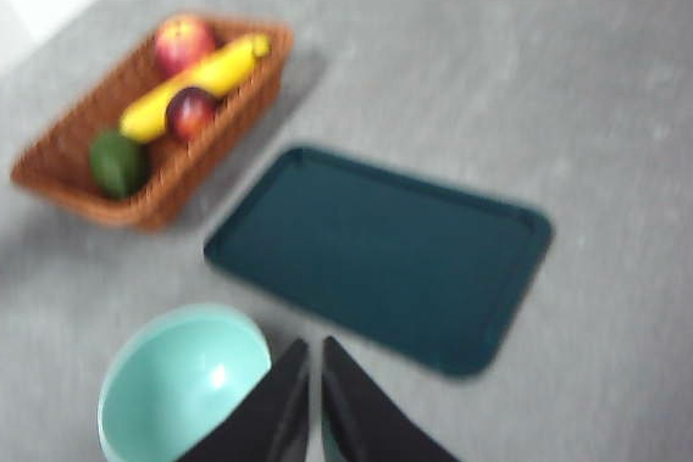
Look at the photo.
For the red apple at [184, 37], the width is 2.7 inches.
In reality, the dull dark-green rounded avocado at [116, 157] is 2.2 inches wide.
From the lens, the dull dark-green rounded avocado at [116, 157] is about 21.1 inches away.
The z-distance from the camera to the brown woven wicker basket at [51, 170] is 22.6 inches.
